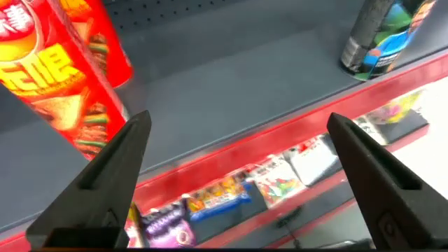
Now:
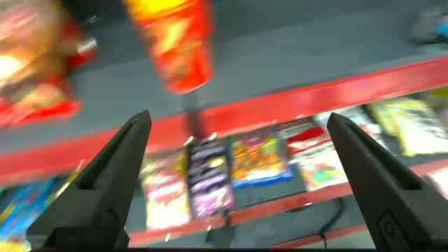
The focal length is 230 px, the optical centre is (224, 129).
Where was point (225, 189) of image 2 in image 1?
[182, 225]
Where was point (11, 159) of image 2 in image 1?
out of view
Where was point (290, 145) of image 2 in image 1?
hidden
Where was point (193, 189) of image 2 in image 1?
[148, 230]
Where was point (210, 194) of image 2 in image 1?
[167, 234]
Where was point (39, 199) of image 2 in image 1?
out of view
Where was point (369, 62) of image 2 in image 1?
[308, 97]
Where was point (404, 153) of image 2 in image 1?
hidden
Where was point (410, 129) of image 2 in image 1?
hidden
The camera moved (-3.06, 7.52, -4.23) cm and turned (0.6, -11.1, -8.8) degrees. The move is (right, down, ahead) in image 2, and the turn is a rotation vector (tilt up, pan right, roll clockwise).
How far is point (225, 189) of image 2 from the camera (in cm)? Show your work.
Match in image 1: (182, 225)
Lens distortion: small
Corrected for the turn = (182, 225) rotated by (-0.6, 11.1, 8.8) degrees = (213, 222)
Disparity in y = 222 − 189 = 33 px
Pixels from centre = 222 − 129 = 93 px
Depth = (focal length × move down − pixels from centre × move ahead) / disparity = (230 × 7.52 − 93 × (-4.23)) / 33 = (1729.6 − (-393.39)) / 33 = 2122.99 / 33 = 64.3 cm
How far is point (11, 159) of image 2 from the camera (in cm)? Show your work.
Match in image 1: out of view, so can't triangulate
Depth by eye ≈ 30.1 cm
